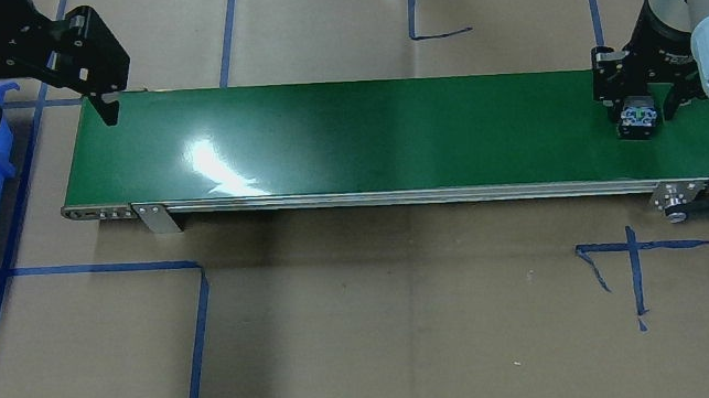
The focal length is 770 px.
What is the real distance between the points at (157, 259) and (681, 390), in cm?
60.3
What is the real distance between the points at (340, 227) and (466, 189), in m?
0.160
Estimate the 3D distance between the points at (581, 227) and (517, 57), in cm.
25.2
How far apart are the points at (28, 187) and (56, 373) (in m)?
0.250
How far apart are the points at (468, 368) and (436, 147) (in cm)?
24.9
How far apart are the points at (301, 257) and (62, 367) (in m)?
0.291
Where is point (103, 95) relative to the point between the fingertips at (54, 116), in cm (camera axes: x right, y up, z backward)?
5.0, 0.9, 3.4
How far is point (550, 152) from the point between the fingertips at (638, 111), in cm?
10.9
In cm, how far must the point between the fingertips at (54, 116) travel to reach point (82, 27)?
12.1
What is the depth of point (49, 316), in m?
0.875
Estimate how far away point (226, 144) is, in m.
0.878
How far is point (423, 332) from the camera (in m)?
0.844
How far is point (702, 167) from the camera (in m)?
0.832
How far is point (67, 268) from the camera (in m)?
0.905
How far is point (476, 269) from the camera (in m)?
0.872
